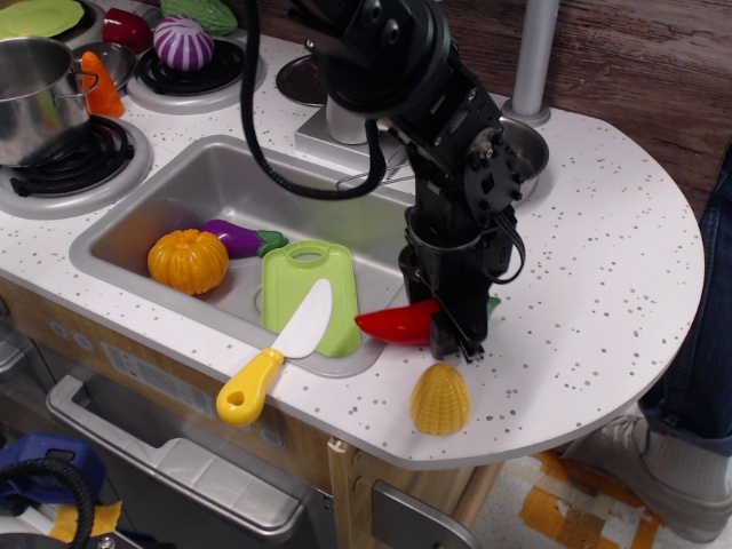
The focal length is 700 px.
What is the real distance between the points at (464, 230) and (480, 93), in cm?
9.2
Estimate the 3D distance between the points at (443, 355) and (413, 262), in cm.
6.0
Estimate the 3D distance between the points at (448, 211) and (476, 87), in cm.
7.6
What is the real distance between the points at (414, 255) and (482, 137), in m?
0.14
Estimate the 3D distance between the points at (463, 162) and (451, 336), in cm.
12.9
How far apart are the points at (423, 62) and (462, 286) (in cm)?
17.8
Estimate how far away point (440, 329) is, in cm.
39.7
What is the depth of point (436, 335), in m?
0.41
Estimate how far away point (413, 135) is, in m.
0.27
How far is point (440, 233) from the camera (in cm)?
35.8
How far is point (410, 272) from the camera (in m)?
0.43
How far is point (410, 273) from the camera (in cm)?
43.2
